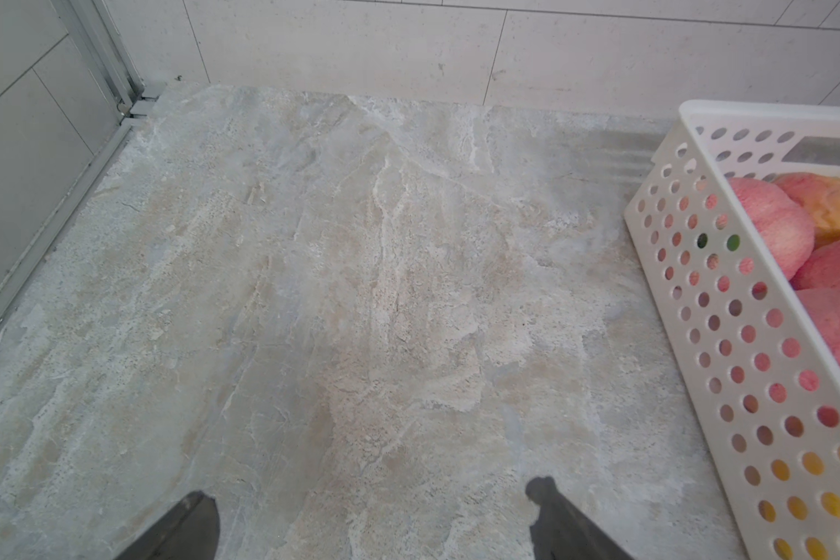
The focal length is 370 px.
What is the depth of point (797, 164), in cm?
26.2
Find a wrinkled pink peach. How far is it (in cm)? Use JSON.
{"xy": [783, 223], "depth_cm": 20.9}
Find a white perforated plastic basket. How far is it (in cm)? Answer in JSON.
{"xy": [747, 342], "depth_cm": 19.4}
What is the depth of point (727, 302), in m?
0.205
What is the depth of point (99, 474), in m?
0.197
